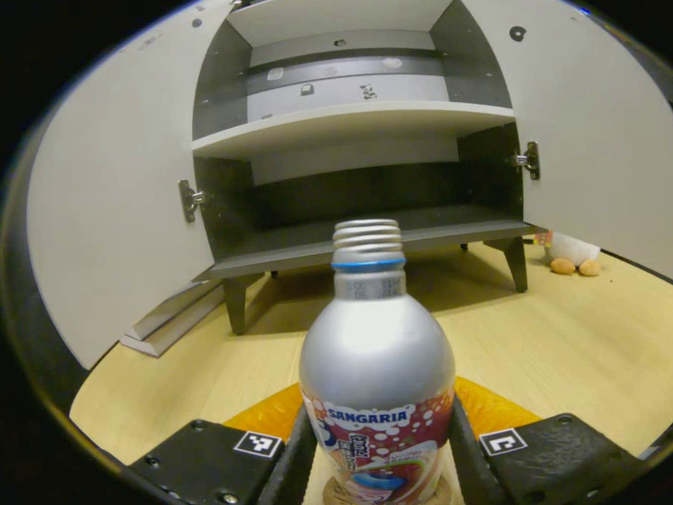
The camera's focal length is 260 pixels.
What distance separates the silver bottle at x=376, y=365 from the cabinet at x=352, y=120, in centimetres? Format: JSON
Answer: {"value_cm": 32.3}
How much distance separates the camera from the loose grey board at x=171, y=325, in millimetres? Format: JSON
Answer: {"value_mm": 360}
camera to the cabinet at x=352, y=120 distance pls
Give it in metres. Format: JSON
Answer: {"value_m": 0.290}
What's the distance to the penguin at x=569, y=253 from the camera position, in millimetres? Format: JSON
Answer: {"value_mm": 302}
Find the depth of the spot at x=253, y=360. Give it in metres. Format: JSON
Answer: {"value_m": 0.292}
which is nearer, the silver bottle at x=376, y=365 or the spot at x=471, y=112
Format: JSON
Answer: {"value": "silver bottle at x=376, y=365"}
